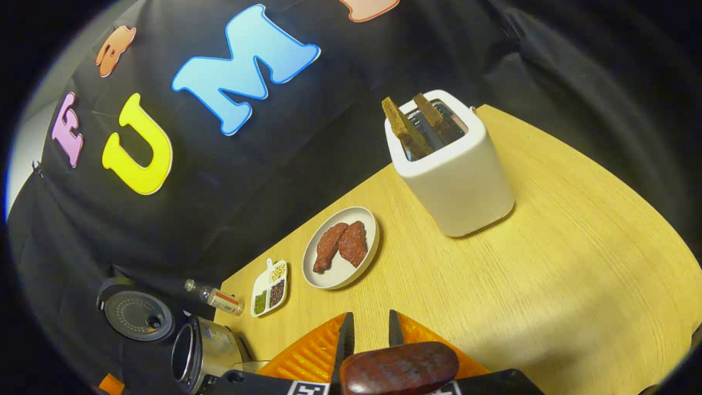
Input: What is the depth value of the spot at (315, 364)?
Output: I'd say 7.6 cm.
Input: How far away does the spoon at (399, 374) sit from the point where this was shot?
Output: Depth: 5.4 cm.
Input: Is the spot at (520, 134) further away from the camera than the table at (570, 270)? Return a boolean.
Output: true
